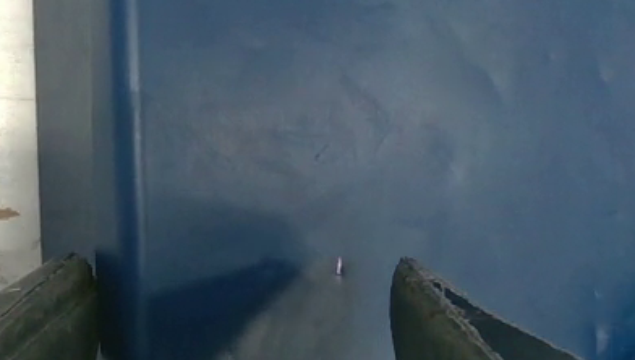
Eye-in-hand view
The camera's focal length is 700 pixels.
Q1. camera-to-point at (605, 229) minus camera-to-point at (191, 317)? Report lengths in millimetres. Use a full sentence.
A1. Compared with the point at (191, 317), the point at (605, 229) is farther from the lens by 72 millimetres.

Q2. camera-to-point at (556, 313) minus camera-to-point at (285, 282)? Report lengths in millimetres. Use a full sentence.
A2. Compared with the point at (285, 282), the point at (556, 313) is farther from the lens by 50 millimetres.

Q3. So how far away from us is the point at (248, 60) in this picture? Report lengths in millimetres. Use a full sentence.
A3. From where the picture was taken, the point at (248, 60) is about 141 millimetres away.

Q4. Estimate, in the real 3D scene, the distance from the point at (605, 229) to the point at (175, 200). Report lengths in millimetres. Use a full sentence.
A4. The point at (605, 229) and the point at (175, 200) sit about 132 millimetres from each other.

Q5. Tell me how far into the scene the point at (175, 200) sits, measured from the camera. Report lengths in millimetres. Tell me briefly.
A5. The point at (175, 200) sits 132 millimetres from the camera.

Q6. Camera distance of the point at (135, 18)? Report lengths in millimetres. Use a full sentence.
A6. The camera is separated from the point at (135, 18) by 128 millimetres.

